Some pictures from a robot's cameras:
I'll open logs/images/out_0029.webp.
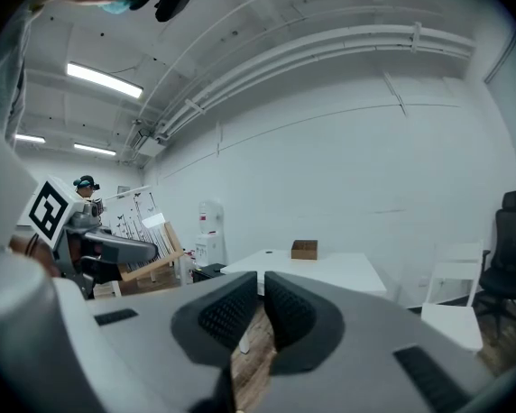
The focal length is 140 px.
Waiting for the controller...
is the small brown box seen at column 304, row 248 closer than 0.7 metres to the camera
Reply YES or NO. NO.
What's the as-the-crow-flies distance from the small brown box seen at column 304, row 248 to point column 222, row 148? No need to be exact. 1.9 metres.
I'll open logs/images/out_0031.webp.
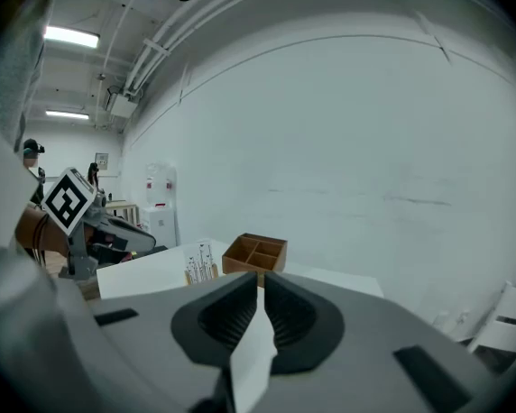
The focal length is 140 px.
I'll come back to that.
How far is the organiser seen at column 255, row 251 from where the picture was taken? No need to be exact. 0.5 metres.
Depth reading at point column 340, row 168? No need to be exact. 0.6 metres.
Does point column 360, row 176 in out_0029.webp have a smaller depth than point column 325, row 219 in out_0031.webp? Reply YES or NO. NO.
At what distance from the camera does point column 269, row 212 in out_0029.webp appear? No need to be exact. 1.6 metres.
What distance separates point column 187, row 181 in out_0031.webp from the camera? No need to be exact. 1.2 metres.
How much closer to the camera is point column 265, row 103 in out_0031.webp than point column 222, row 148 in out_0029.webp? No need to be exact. 1.3 metres.
